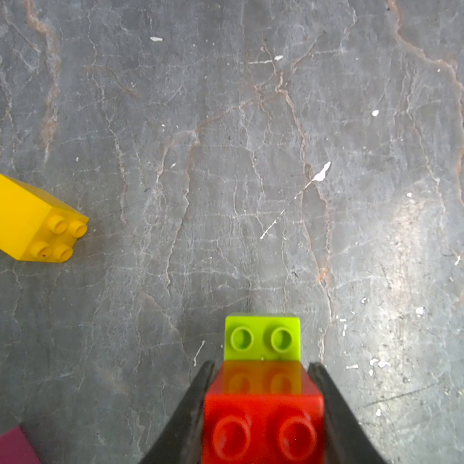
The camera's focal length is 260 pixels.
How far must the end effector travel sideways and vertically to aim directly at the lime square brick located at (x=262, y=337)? Left 0.1 centimetres; up 0.6 centimetres
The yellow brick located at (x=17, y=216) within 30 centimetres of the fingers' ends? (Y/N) Y
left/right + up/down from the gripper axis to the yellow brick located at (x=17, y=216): Left 13.4 centimetres; up 3.1 centimetres
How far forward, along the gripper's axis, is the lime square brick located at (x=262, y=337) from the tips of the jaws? Approx. 1.4 centimetres
